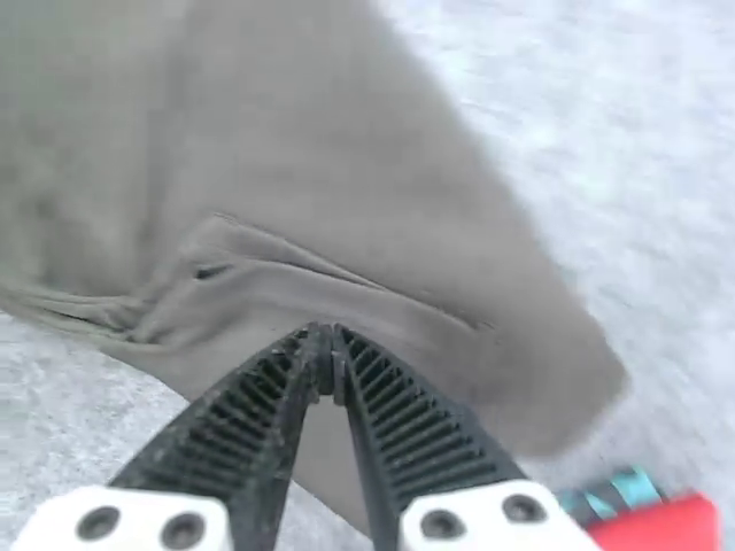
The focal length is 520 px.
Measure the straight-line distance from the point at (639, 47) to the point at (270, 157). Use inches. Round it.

Best guess: 5 in.

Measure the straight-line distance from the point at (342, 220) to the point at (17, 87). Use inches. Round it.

Best guess: 4 in.

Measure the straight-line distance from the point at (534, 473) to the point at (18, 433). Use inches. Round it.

Best guess: 8 in.

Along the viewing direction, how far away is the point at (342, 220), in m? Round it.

Around 0.18 m.

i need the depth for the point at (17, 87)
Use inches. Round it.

I'd estimate 6 in.

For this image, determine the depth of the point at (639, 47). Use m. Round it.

Maybe 0.17 m.

